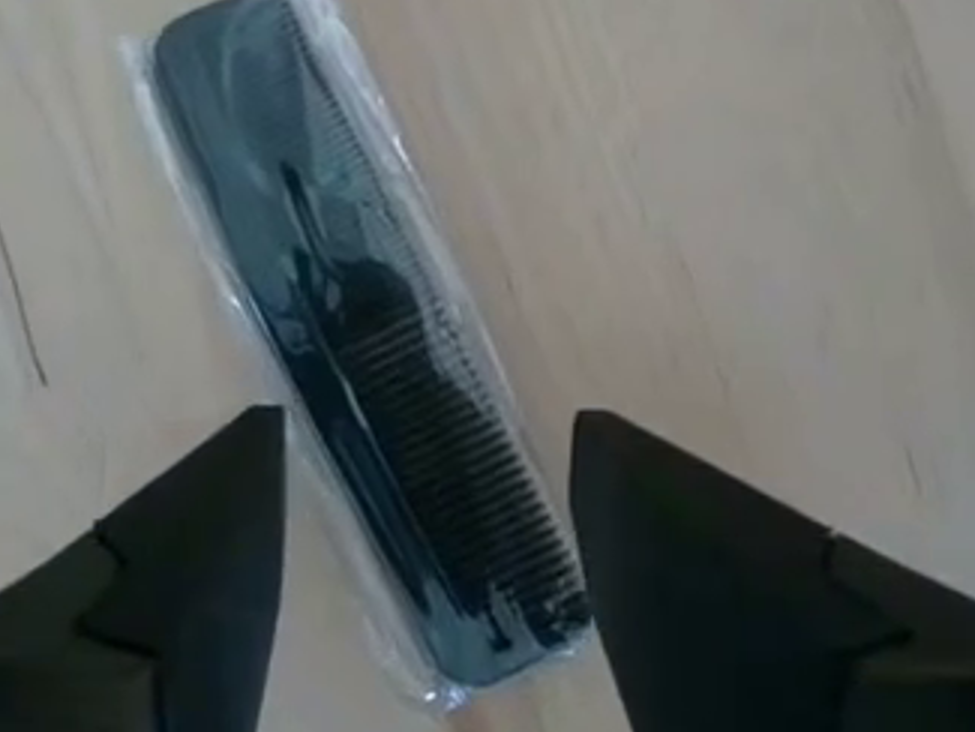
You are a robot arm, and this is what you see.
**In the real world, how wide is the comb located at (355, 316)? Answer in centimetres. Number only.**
3.1

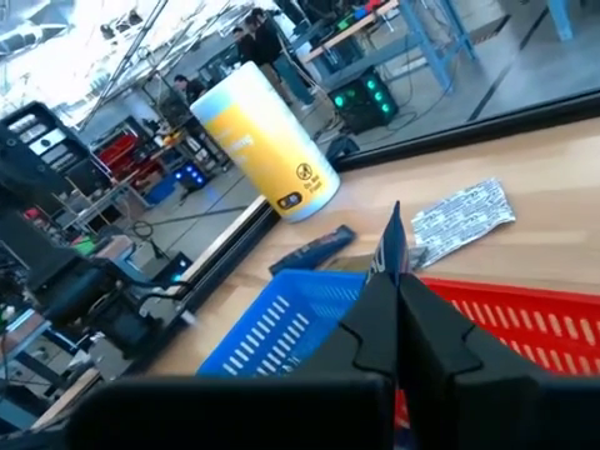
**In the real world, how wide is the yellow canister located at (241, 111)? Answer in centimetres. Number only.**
10.2

